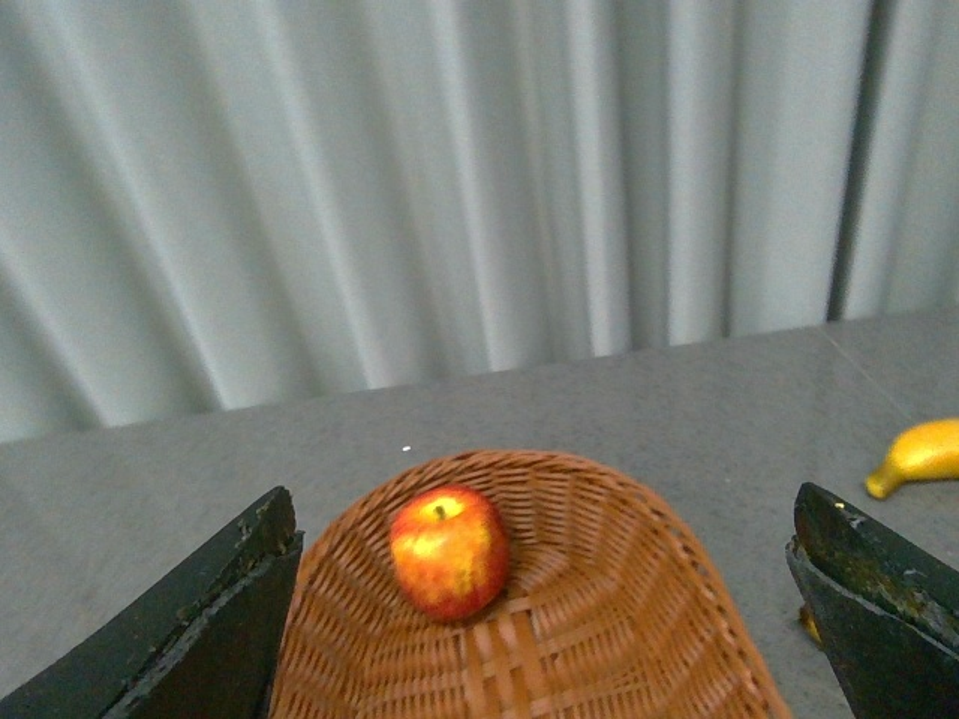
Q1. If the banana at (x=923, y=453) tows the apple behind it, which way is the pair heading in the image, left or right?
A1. Right

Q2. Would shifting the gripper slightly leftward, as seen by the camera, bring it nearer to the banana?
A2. No

